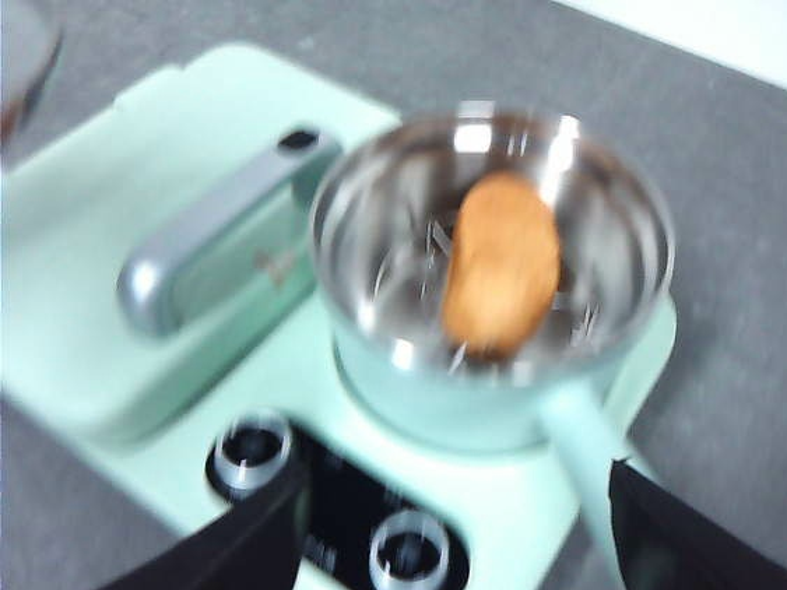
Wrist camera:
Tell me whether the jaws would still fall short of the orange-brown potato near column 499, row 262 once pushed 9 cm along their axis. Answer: Yes.
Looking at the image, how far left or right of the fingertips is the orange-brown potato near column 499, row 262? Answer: Right 17 mm.
